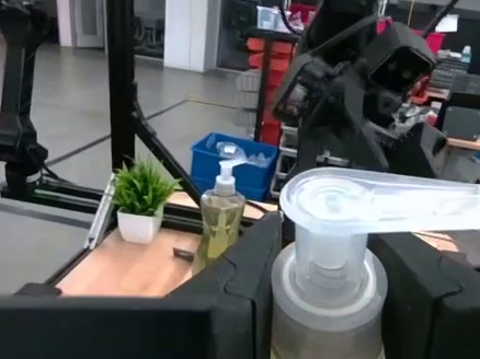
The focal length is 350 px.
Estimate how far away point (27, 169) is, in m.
0.740
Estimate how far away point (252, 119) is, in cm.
291.7
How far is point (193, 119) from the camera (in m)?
4.172
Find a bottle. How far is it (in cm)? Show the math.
Location: (221, 206)
Endpoints: (202, 214), (240, 218)
Span in pixels = √((240 − 202)² + (218 − 214)²) = 38 px
Physical span ≈ 5.3 cm
Depth = focal length × physical span / span in pixels = 350 × 5.3 / 38 = 48.8 cm
